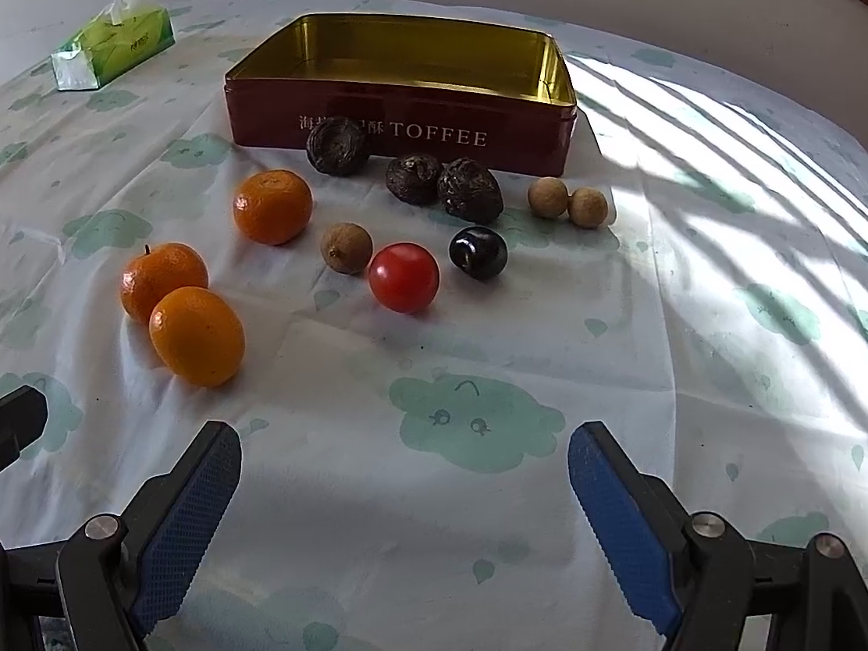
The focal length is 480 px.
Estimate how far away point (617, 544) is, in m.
0.081
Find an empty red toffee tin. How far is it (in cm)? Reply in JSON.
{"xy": [400, 130], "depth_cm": 29.0}
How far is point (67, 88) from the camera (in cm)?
42.5
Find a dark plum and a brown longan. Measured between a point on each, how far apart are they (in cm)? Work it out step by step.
Dark plum: at (478, 252), depth ~ 21.9 cm
Brown longan: at (346, 247), depth ~ 21.7 cm
Gap in the image plane ~ 6.0 cm
Depth gap = 21.9 - 21.7 = 0.2 cm
Straight-line distance = sqrt(gap in the image plane**2 + depth gap**2) = sqrt(6.0**2 + 0.2**2) = 6.0 cm
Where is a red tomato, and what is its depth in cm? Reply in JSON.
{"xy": [404, 277], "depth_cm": 20.0}
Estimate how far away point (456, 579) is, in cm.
13.9
